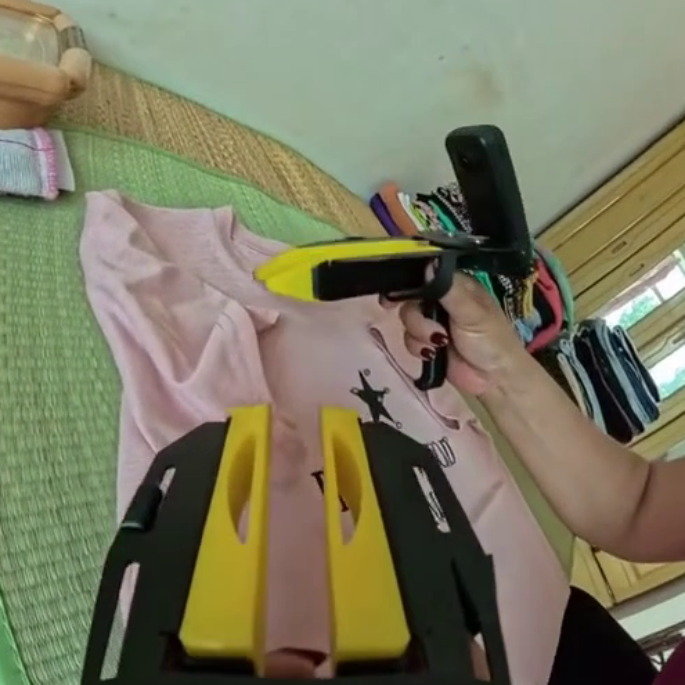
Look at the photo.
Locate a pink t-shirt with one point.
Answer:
181,330
